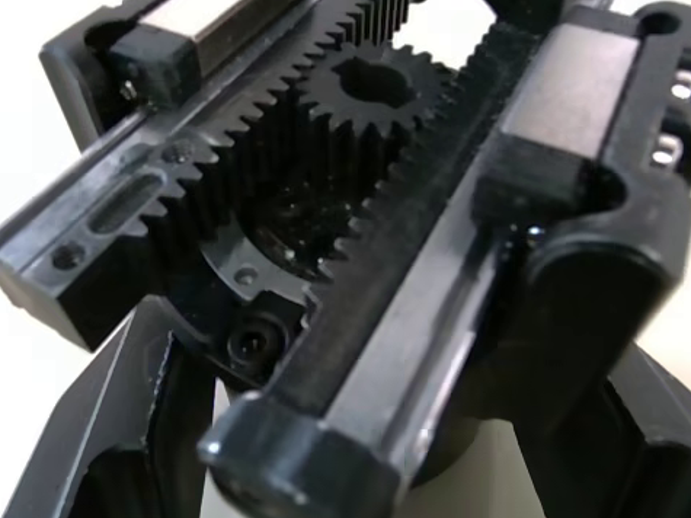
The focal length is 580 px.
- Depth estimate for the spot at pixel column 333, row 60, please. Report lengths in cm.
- Approx. 6.7 cm
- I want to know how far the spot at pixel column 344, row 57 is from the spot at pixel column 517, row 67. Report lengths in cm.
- Approx. 2.0 cm
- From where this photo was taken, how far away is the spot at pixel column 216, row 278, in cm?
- Approx. 6.4 cm
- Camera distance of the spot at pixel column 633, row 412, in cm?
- Approx. 6.5 cm
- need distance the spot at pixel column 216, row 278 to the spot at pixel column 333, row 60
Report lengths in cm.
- Approx. 2.9 cm
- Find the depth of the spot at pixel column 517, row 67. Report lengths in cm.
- Approx. 6.6 cm
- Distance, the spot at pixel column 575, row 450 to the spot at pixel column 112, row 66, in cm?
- Approx. 7.0 cm
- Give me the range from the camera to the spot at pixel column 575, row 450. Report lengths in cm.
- Approx. 7.2 cm
